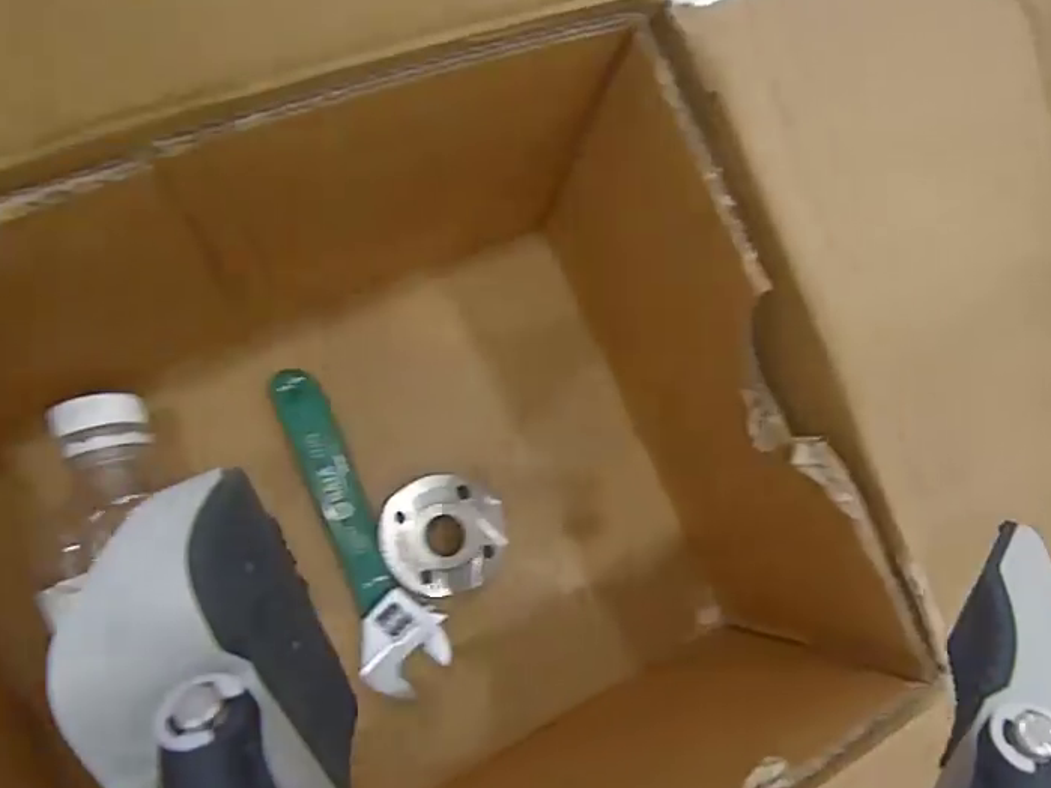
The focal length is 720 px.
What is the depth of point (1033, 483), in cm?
24.0
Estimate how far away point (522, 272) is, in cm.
34.9
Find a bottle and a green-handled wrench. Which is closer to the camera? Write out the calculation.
Bottle: at (99, 436), depth ≈ 26.4 cm
Green-handled wrench: at (394, 629), depth ≈ 31.1 cm
Comparison: 26.4 < 31.1
Closer to the camera: bottle
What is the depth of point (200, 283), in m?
0.242
